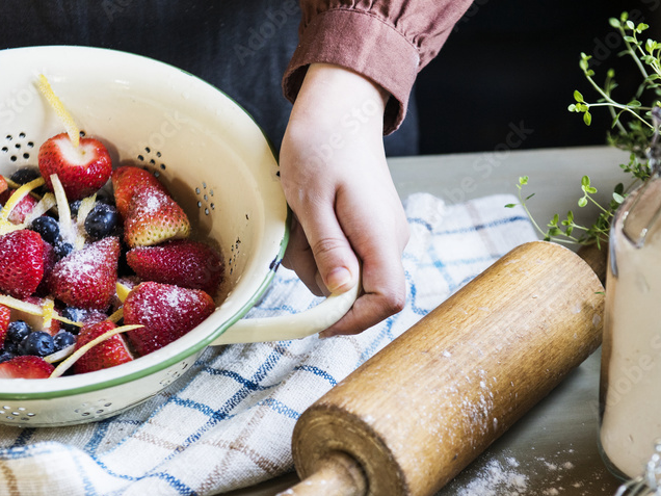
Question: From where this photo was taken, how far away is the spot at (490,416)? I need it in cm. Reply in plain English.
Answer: Maybe 71.9 cm.

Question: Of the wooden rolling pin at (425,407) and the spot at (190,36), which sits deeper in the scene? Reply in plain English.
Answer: My answer is the spot at (190,36).

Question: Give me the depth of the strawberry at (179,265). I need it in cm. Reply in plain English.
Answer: About 80.5 cm from the camera.

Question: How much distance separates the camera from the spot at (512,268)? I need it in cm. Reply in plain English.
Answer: Somewhere near 77.7 cm.

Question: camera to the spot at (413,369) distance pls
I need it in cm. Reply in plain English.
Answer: It's roughly 70.9 cm from the lens.

